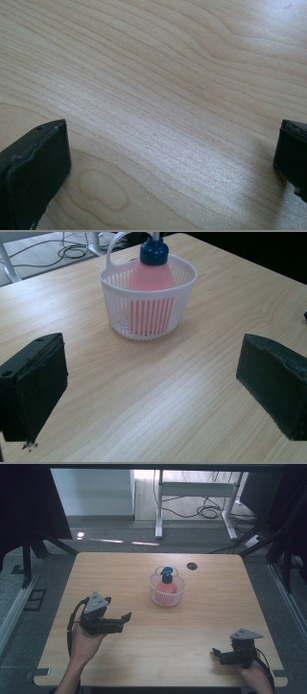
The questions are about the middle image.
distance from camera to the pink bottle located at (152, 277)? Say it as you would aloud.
Twenty-seven centimetres
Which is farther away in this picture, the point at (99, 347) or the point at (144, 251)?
The point at (99, 347)
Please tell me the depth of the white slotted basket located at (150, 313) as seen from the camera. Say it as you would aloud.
Twenty-nine centimetres
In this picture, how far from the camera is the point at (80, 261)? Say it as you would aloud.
One hundred eighty-two centimetres
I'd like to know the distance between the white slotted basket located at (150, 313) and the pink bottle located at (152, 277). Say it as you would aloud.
Five centimetres
